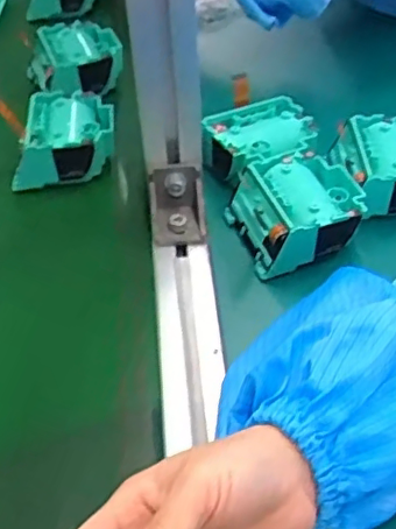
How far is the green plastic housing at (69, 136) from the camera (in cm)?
52.1
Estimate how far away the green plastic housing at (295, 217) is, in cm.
45.5
